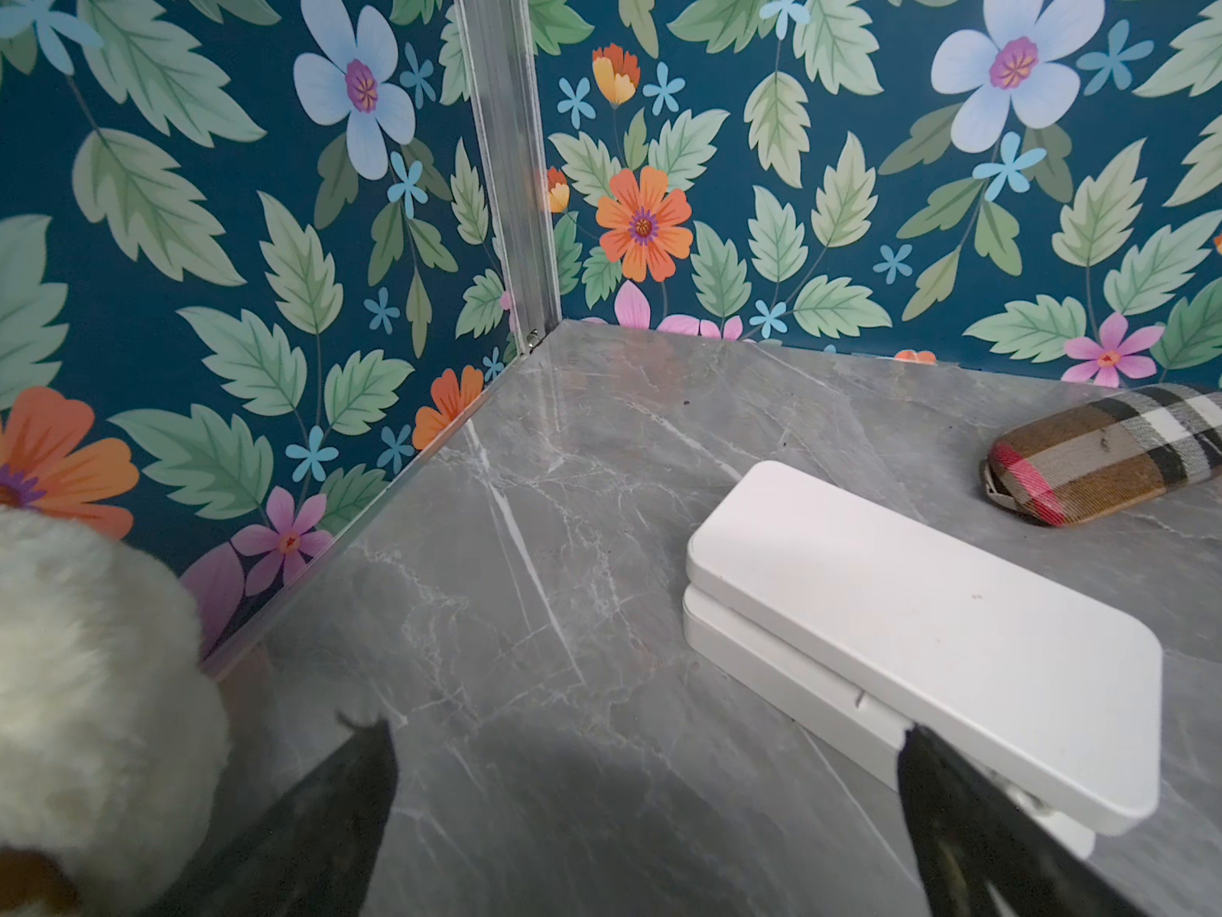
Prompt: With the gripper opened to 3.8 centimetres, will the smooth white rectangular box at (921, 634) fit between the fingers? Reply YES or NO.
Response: NO

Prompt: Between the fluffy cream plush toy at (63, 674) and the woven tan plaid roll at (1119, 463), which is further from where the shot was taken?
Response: woven tan plaid roll

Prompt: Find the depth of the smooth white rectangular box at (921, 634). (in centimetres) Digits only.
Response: 16.5

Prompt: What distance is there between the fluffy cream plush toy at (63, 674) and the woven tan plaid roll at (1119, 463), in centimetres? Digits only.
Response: 40.0

